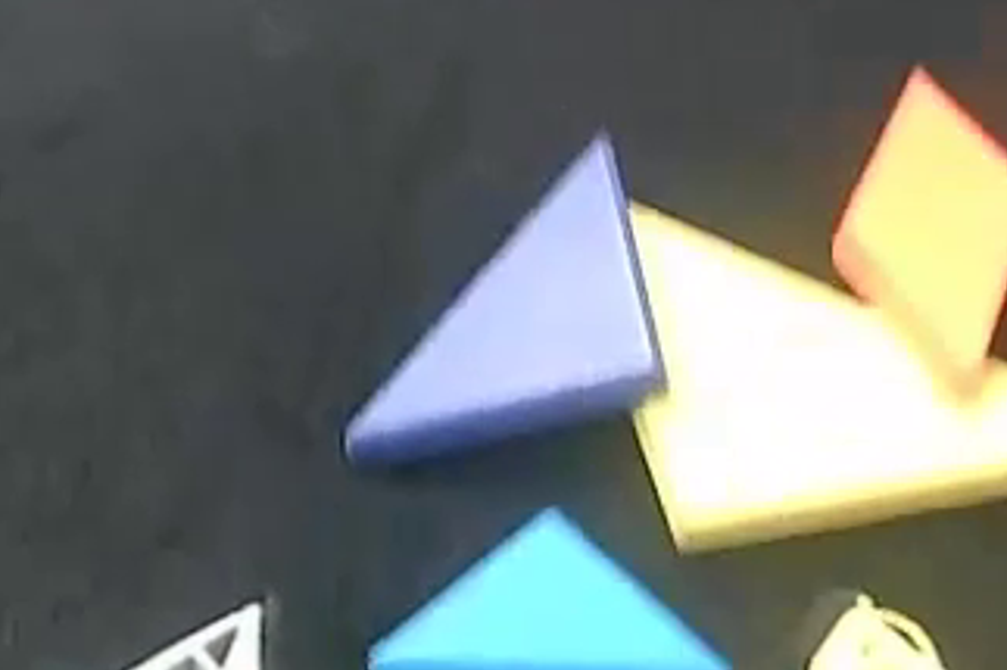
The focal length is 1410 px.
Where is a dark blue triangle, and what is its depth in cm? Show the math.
Location: (528, 322)
Endpoints: (465, 285), (616, 416)
Span in pixels = sqrt((616 - 465)^2 + (416 - 285)^2) = 200 px
Real span ≈ 3.1 cm
Depth = focal length * real span / span in pixels = 1410 * 3.1 / 200 = 21.9 cm
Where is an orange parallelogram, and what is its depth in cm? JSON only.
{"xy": [939, 219], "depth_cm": 22.1}
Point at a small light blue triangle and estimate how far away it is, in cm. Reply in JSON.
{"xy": [540, 649], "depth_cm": 18.9}
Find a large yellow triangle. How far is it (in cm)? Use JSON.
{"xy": [821, 428], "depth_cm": 20.5}
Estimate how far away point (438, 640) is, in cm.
19.1
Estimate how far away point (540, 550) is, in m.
0.20
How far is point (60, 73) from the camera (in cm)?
27.3
